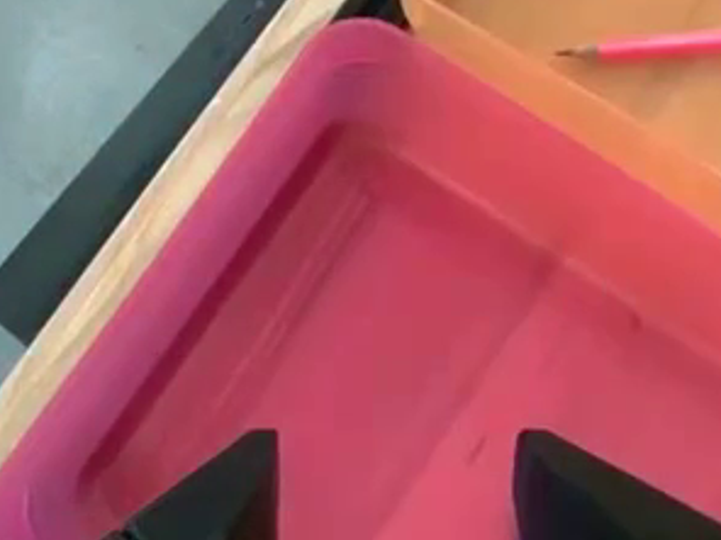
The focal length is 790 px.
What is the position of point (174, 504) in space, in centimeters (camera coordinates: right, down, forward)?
(-1.9, 2.4, 7.8)

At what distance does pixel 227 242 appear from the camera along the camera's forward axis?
0.26 meters

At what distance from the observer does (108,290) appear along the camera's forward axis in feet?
0.89

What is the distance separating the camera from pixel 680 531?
0.245ft

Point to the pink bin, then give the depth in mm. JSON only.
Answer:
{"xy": [283, 205], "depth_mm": 288}

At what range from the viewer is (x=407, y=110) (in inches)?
10.76

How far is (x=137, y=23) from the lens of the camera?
1.25m

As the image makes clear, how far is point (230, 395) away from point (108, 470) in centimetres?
5.0

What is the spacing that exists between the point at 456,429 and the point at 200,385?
0.09 m

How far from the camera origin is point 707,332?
0.899 feet

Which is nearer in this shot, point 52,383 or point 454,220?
point 52,383

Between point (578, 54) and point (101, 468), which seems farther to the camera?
point (578, 54)

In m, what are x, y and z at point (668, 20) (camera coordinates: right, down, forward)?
(0.115, -0.093, 0.305)

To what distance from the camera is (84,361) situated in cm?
21.6

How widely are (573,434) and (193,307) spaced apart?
0.455 feet

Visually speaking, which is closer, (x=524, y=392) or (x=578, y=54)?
(x=524, y=392)

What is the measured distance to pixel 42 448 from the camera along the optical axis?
217mm

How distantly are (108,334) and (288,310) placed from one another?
0.259ft
